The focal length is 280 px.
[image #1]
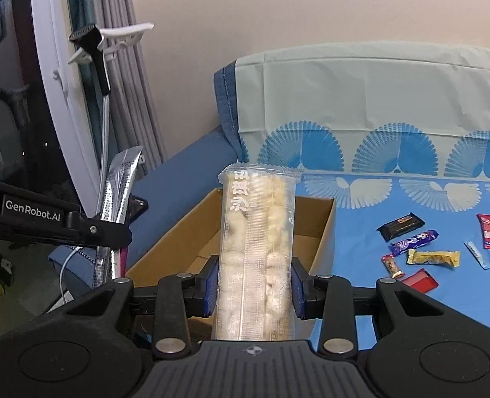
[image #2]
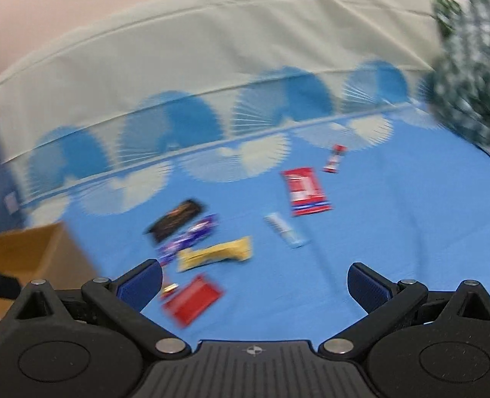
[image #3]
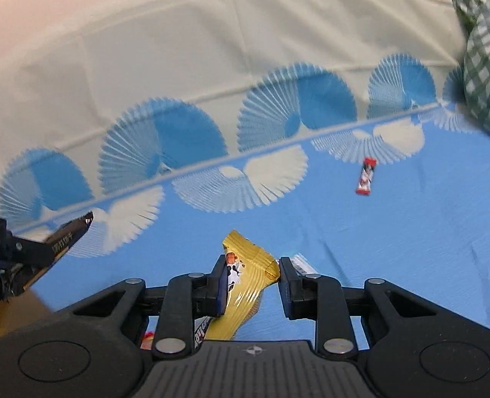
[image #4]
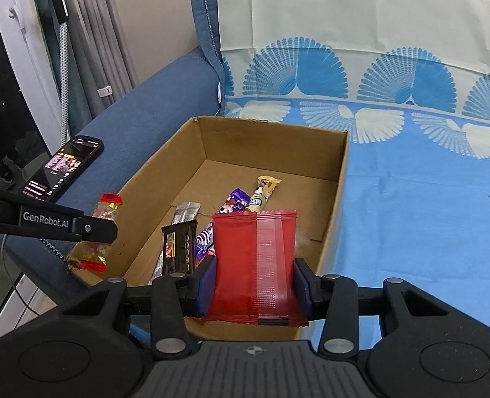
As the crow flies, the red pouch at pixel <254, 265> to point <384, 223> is 374 millimeters.
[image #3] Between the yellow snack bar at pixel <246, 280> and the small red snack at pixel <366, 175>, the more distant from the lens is the small red snack.
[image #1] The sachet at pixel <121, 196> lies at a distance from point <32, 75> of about 1262 millimeters.
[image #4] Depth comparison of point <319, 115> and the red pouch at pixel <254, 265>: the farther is point <319, 115>.
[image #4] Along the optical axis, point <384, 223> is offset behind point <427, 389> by 398 millimeters.
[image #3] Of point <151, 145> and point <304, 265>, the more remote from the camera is point <151, 145>.
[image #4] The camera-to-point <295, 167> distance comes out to 496 millimeters.
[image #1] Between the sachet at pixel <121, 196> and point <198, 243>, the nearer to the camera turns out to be the sachet at pixel <121, 196>.
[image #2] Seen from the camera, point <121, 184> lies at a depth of 688 millimeters.
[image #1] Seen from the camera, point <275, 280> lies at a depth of 126 millimeters.
